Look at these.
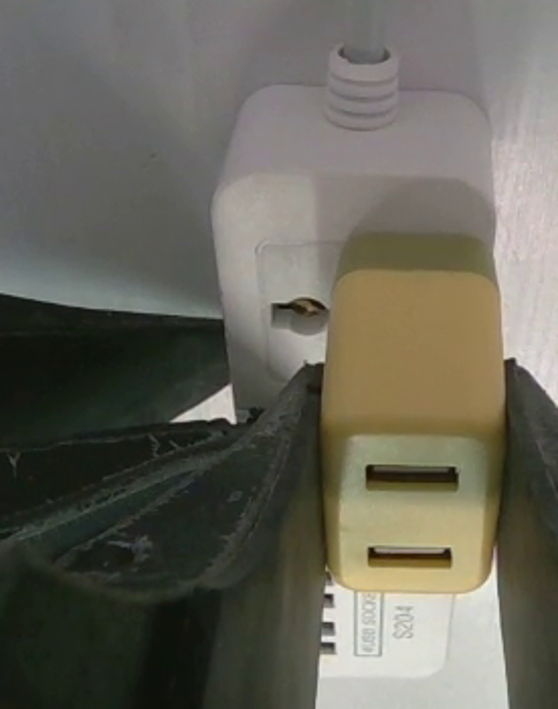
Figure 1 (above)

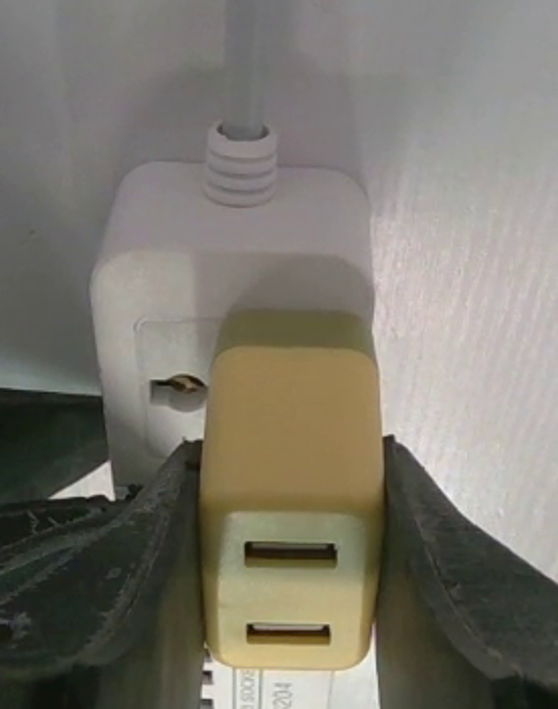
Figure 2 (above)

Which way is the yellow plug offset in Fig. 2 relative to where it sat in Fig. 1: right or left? Left.
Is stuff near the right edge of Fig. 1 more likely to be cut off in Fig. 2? No.
